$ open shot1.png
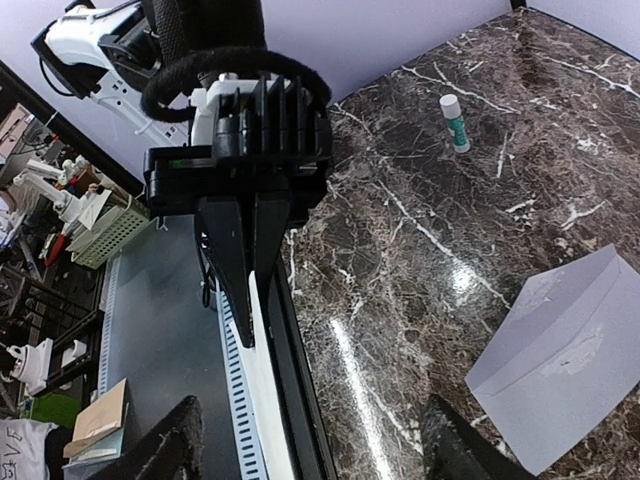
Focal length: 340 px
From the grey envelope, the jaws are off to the left as seen in the photo.
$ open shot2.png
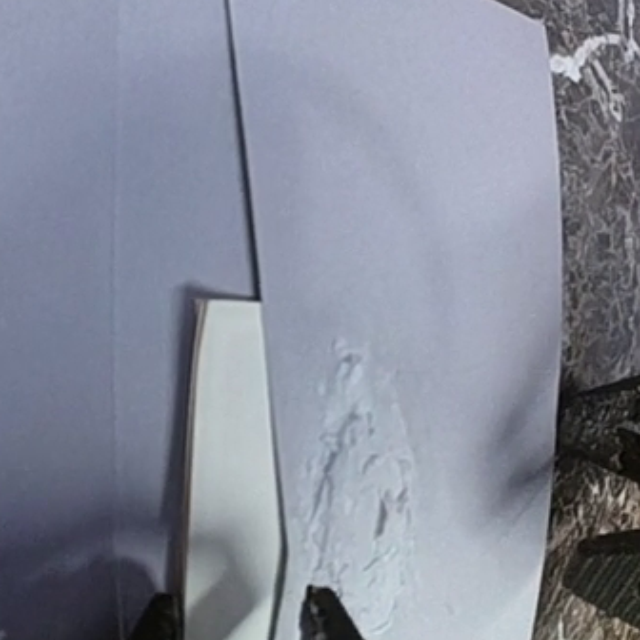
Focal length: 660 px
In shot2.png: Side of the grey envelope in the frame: left.
